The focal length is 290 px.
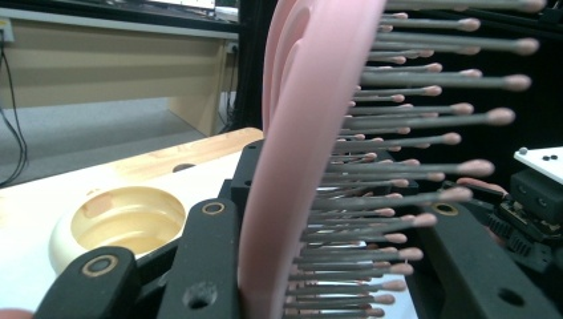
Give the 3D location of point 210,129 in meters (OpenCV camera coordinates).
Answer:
(-0.490, -0.207, 1.988)

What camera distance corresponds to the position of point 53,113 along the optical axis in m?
1.856

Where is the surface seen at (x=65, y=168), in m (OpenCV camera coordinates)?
(-1.081, 0.043, 1.432)

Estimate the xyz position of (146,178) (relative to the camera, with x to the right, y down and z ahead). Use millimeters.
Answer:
(-211, 30, 450)

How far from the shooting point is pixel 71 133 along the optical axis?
1.699 m

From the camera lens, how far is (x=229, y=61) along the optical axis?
6.000 feet

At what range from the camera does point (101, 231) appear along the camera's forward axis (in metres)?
0.250

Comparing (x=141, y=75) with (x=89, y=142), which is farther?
(x=89, y=142)

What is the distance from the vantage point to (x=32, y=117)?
176.2 centimetres

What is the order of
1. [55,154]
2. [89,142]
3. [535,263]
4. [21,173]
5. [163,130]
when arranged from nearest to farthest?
[535,263]
[21,173]
[55,154]
[89,142]
[163,130]

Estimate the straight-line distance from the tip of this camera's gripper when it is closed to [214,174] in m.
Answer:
0.373

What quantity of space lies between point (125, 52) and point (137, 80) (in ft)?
0.497

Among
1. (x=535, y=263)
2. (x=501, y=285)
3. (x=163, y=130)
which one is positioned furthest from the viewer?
(x=163, y=130)

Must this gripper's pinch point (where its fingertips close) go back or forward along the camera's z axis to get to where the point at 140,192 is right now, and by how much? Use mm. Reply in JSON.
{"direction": "forward", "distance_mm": 140}

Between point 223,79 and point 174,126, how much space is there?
51.6cm

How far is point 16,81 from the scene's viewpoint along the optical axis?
1143mm

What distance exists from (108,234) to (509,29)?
1123mm

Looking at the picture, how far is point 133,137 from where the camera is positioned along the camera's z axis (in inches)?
71.07

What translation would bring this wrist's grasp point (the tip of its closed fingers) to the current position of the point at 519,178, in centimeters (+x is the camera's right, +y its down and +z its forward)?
(20.1, 1.5, 14.1)

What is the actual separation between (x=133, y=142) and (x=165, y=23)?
91.0 centimetres

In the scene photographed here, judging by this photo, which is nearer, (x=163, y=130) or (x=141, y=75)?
(x=141, y=75)

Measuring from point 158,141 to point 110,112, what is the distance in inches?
20.96

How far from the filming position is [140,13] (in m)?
1.008

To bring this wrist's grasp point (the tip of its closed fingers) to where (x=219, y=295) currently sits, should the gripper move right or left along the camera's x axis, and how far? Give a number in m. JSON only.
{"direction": "left", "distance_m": 0.021}

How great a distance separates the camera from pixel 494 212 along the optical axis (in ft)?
0.870

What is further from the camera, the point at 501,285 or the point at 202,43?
the point at 202,43

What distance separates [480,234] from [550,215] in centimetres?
24.2
